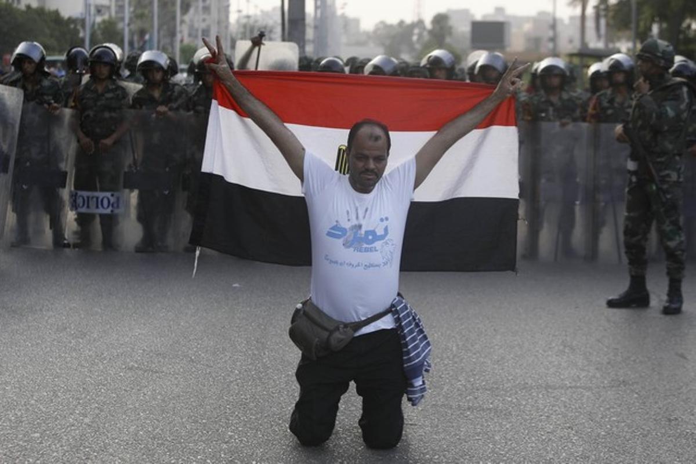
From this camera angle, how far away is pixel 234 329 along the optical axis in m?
8.52

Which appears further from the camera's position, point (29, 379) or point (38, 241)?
point (38, 241)

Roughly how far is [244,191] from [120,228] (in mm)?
5836

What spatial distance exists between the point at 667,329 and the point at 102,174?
586 cm

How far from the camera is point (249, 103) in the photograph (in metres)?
6.18

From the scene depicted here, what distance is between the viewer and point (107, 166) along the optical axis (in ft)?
40.8

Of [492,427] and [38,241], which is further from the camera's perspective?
[38,241]

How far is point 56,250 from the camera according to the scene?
12.2 m

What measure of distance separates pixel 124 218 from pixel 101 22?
213 feet

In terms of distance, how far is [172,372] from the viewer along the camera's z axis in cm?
721

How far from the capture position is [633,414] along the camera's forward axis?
651 centimetres

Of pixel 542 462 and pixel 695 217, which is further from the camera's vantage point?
pixel 695 217

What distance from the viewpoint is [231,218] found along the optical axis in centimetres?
689

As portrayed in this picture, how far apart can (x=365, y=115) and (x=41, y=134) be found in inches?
247

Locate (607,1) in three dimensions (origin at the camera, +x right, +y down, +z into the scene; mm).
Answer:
(13359, -11867, 66562)

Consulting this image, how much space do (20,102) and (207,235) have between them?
509 cm

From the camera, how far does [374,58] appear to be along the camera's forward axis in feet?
55.2

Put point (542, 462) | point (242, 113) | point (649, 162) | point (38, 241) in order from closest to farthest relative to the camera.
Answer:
point (542, 462), point (242, 113), point (649, 162), point (38, 241)

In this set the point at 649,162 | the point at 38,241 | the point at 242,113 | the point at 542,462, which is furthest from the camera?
the point at 38,241

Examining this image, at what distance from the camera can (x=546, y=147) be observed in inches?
511

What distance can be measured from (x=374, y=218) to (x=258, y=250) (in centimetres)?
127

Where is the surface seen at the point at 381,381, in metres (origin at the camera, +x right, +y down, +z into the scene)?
(0.15, 0.67, 5.77)

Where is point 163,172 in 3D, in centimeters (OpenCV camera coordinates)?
(-179, -58, 1252)
